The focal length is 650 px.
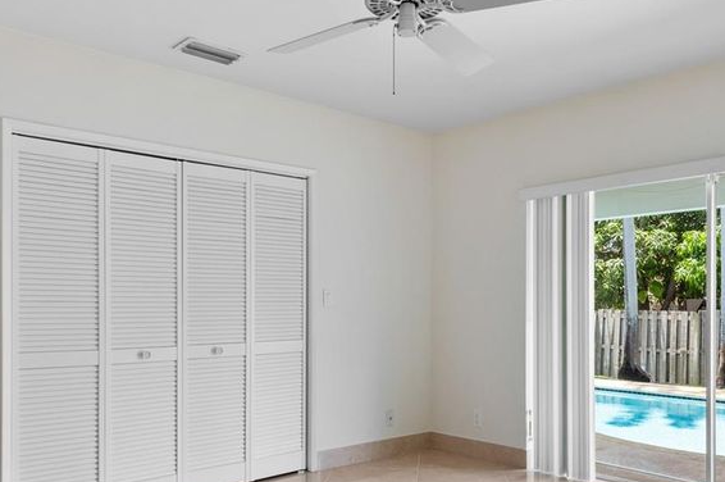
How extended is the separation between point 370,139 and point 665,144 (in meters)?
2.25

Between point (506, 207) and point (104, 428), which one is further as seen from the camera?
point (506, 207)

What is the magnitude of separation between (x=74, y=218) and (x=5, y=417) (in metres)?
1.19

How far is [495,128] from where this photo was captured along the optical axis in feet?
17.9

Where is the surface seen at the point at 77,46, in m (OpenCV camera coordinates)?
(-1.67, -1.12, 4.01)

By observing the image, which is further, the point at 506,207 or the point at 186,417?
the point at 506,207

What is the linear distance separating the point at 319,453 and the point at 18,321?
233 cm

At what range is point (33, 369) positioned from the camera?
3700mm

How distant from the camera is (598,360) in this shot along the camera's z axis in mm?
4685

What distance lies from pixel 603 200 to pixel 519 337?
122 centimetres

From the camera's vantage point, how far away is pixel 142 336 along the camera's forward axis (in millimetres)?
4136

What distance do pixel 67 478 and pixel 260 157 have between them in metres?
2.44

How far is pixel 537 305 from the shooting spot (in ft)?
16.5

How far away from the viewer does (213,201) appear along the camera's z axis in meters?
4.54

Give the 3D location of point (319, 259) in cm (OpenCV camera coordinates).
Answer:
(-33, 16, 507)

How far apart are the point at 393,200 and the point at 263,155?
4.30ft

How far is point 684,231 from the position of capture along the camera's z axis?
14.2ft

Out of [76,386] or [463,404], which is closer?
[76,386]

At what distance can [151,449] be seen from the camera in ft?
13.5

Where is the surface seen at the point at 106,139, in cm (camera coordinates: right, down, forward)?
(-154, -60, 407)

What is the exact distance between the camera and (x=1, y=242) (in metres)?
3.64
